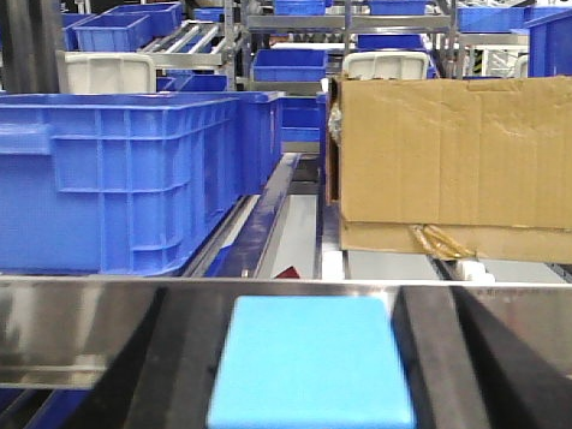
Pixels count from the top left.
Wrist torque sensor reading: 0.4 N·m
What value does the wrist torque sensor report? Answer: The wrist torque sensor reports 0.4 N·m.
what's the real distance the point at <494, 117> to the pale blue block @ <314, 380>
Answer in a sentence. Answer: The distance is about 55.9 cm.
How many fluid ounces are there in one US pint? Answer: 16 US fluid ounces
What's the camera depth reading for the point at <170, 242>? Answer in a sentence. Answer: The camera is 57.5 cm from the point at <170, 242>.
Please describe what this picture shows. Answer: The picture shows a bright light-blue object between dark gripper fingers in the foreground, with metal rails, blue plastic bins and brown cardboard behind it.
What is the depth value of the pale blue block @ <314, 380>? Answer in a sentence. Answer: I'd estimate 8.8 cm.
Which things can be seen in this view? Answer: Blue plastic bins, brown cardboard, metal rails, dark gripper fingers and a light-blue object are in view.
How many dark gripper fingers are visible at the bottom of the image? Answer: Two fingers
